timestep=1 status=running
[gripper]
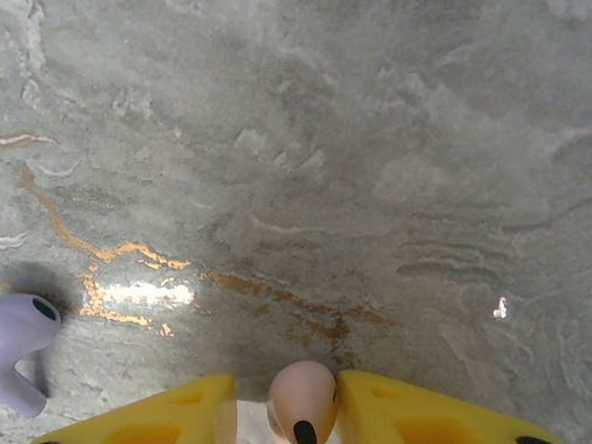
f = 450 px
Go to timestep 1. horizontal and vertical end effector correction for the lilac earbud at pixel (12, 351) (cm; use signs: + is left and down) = (5.5, -1.0)
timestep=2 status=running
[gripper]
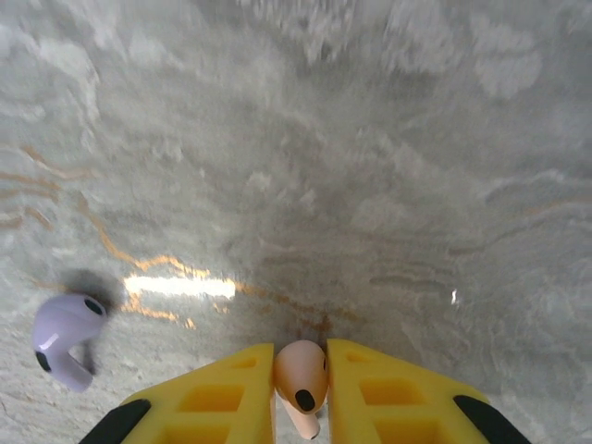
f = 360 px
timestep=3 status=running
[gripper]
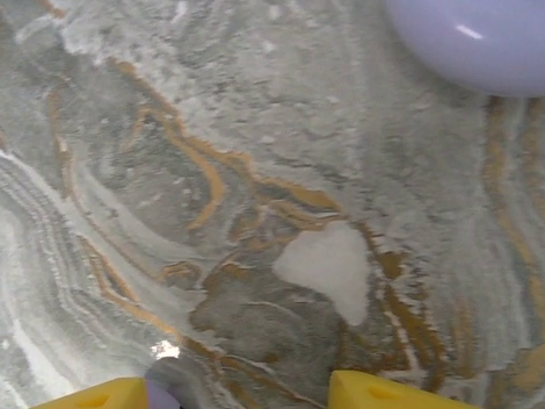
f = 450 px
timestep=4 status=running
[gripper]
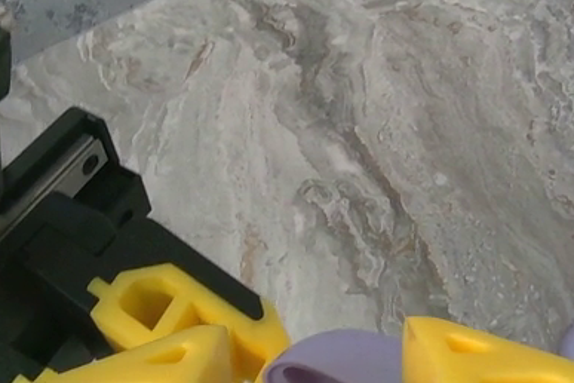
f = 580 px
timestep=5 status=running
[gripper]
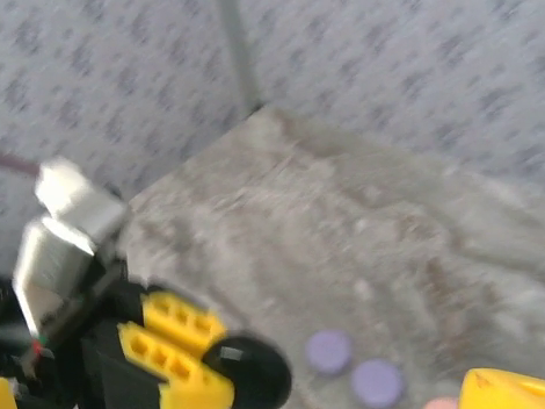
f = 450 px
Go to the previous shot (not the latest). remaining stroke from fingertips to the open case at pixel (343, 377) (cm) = 0.8
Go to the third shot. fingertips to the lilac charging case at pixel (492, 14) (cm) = 8.1
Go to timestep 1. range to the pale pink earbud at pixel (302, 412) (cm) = 8.4
